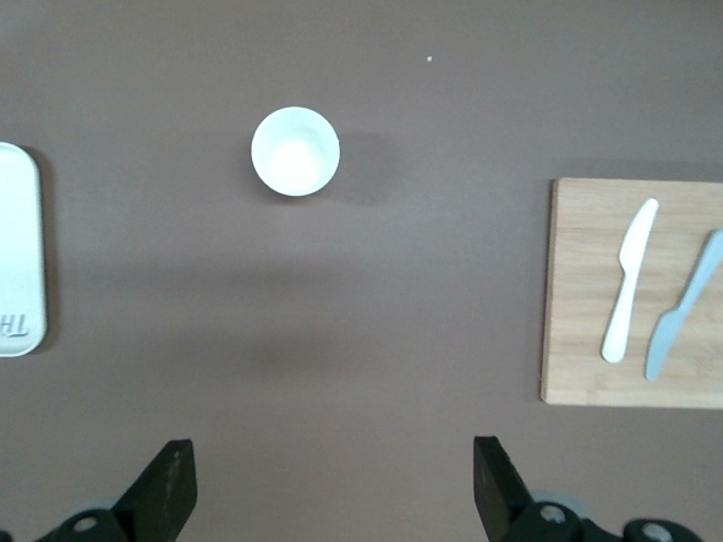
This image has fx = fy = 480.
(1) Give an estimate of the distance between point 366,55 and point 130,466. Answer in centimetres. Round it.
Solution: 50 cm.
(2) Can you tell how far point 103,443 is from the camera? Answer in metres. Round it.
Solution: 0.51 m.
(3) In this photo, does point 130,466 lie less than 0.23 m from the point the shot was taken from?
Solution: No.
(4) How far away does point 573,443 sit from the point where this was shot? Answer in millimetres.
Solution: 507 mm.
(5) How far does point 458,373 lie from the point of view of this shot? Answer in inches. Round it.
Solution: 20 in.
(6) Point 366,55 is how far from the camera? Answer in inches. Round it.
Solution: 19 in.
